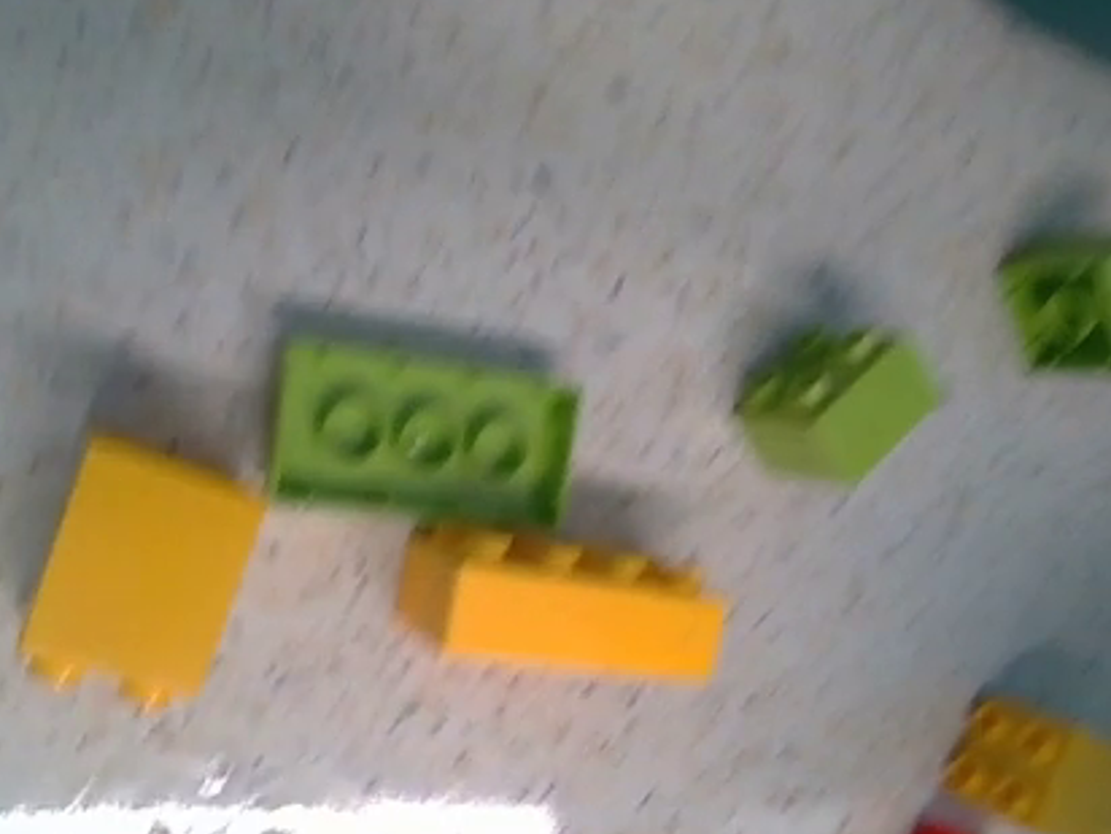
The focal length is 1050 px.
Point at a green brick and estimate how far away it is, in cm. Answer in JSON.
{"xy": [424, 427], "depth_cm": 21.5}
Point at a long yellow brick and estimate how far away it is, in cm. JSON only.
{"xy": [562, 600], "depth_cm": 21.0}
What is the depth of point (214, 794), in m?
0.223
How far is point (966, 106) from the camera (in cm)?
26.3
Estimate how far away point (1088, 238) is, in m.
0.263
